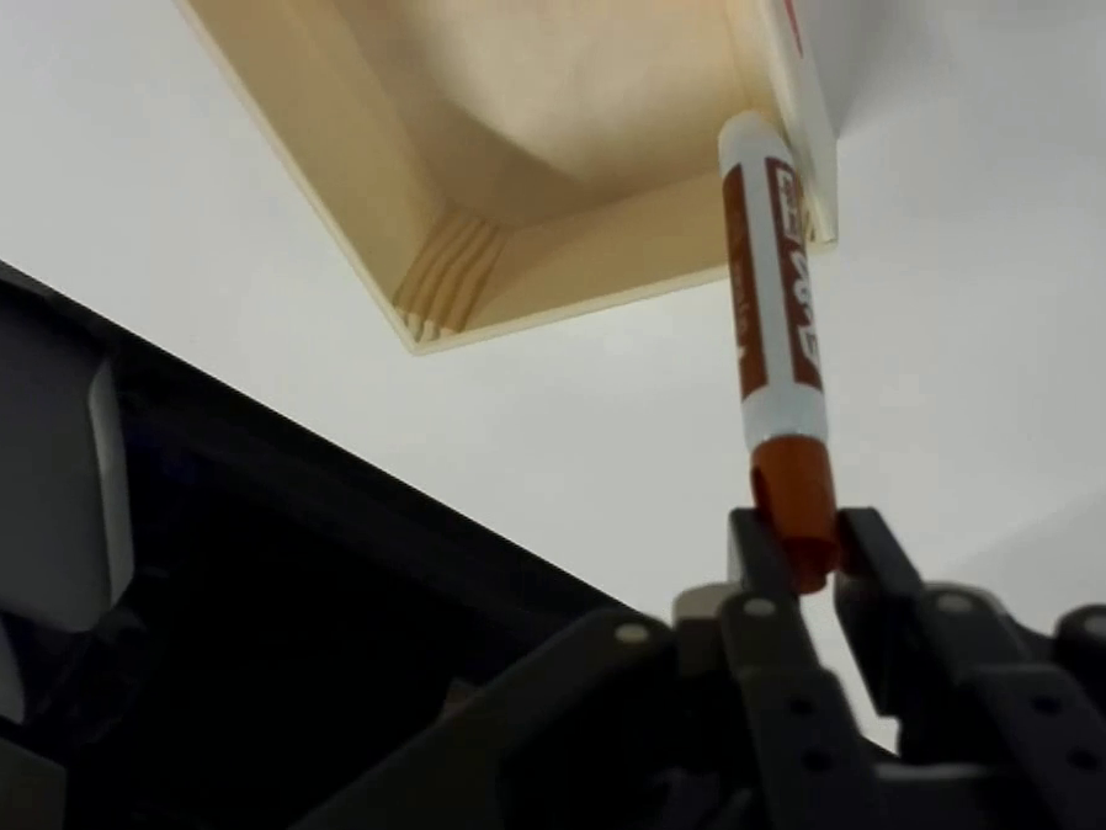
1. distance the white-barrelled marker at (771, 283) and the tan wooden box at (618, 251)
Roughly 3.4 inches
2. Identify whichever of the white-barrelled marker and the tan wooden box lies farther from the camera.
The tan wooden box
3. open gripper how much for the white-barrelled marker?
Roughly 0.6 inches
